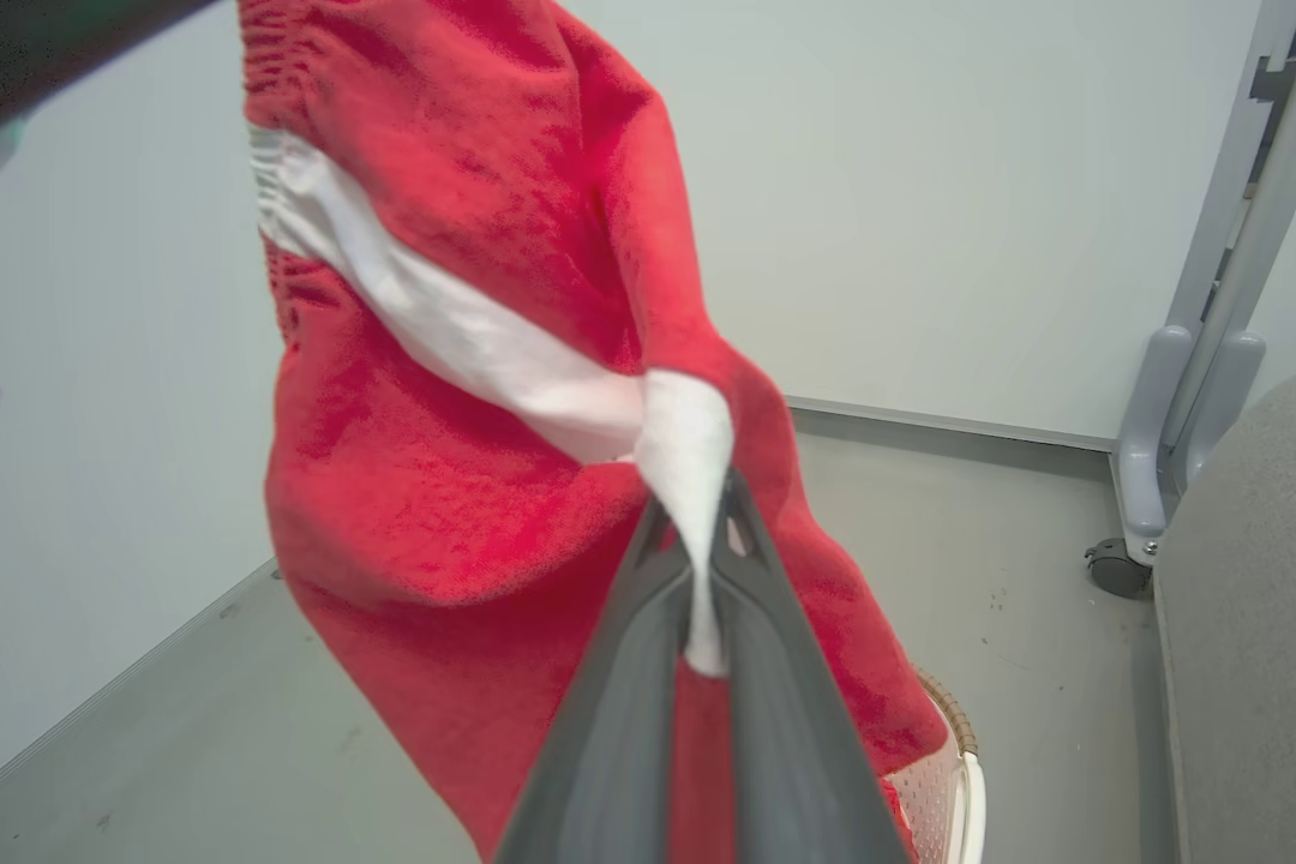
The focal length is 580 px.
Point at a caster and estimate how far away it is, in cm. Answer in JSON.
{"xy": [1120, 574], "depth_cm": 65.1}
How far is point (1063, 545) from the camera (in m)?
0.74
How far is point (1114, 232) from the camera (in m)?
0.63
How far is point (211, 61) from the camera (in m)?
0.58
